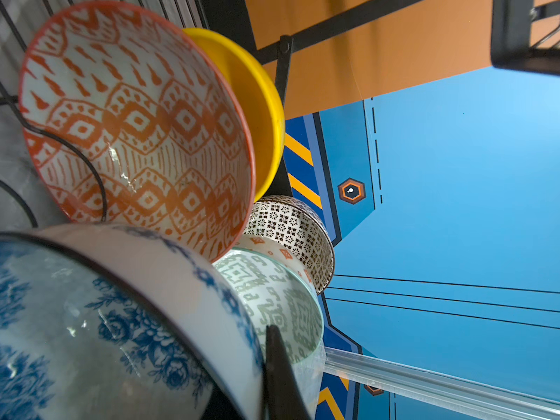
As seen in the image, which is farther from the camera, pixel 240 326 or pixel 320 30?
pixel 320 30

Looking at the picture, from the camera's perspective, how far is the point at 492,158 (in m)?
0.330

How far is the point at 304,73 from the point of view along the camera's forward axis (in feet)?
1.142

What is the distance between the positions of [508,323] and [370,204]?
0.996 ft

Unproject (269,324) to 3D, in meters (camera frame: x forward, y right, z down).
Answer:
(0.228, -0.011, 0.102)

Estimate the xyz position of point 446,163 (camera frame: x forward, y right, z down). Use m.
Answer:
(0.350, 0.231, -0.061)

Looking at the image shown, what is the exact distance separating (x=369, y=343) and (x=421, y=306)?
0.179m

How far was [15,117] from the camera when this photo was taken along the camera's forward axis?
10.9 centimetres

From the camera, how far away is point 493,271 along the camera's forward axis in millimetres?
406

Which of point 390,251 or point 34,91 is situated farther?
point 390,251

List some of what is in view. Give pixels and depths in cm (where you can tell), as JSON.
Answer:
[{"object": "blue bowl", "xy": [78, 327]}, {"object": "orange bowl", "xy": [136, 120], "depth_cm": 13.2}]

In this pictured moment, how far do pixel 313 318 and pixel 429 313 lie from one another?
0.424 metres

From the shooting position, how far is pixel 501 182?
341 mm

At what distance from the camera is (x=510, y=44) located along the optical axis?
0.158 m

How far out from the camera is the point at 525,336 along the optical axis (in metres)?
0.446

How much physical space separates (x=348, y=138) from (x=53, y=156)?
353 millimetres

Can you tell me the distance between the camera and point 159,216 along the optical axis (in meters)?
0.147

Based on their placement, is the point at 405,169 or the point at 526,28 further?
the point at 405,169
